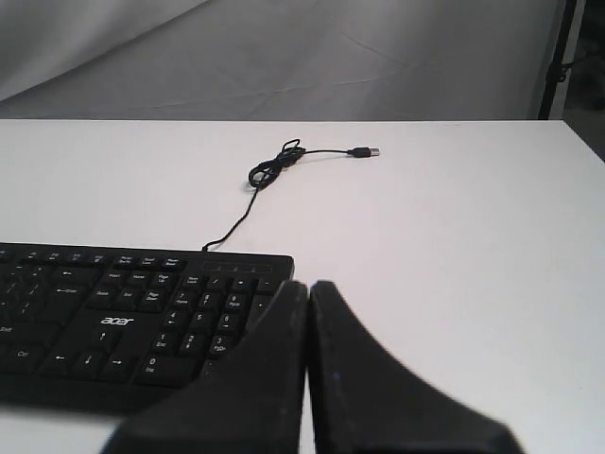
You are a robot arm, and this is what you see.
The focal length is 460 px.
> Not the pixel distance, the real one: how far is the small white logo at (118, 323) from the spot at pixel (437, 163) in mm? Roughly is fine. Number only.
392
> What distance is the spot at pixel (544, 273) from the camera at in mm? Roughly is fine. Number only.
379
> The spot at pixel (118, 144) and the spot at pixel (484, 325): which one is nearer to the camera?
spot at pixel (484, 325)
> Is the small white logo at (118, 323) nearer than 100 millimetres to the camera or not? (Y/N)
N
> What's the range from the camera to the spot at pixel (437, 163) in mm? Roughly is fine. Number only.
548
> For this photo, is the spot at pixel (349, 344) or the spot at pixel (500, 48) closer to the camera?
spot at pixel (349, 344)
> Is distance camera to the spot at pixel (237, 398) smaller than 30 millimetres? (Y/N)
N
